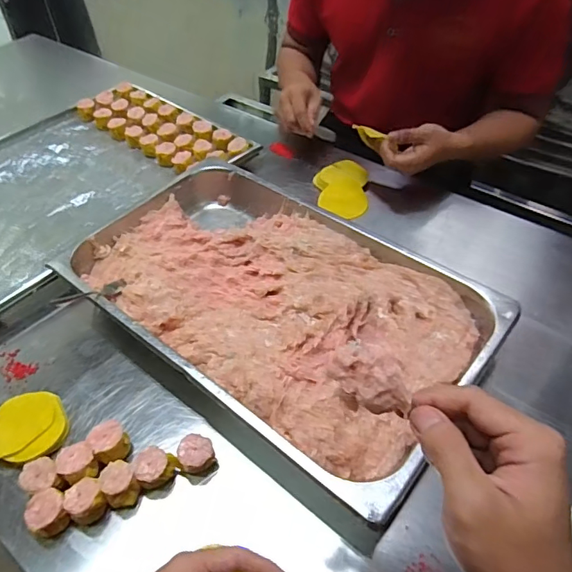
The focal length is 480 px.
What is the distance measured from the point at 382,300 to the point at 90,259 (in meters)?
0.412

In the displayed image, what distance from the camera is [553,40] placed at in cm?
80.3

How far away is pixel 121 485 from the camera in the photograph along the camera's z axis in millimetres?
467

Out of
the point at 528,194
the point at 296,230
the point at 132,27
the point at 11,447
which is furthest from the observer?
the point at 132,27

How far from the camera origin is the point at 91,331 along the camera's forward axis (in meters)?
0.645

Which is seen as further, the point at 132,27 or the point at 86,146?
the point at 132,27

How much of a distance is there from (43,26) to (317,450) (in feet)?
8.198

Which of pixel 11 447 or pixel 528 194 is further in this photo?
pixel 528 194

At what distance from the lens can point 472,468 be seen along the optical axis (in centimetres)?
25.5

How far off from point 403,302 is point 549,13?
0.542 metres

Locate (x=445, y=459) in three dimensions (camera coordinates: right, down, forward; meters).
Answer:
(0.087, 0.094, 0.260)

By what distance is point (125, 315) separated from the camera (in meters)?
0.573

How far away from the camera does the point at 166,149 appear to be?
34.78 inches

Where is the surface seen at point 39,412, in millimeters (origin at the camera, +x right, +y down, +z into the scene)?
(-286, 147, 539)

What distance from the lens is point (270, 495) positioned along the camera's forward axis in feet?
2.428

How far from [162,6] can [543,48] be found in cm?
191.3

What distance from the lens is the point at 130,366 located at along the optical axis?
0.606 metres

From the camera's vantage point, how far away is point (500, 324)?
1.844ft

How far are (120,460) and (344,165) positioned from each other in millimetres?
629

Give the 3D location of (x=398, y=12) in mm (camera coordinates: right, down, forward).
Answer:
(181, -439, 786)

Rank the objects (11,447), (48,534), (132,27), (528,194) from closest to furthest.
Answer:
(48,534) < (11,447) < (528,194) < (132,27)

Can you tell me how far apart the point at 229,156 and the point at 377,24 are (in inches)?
13.27
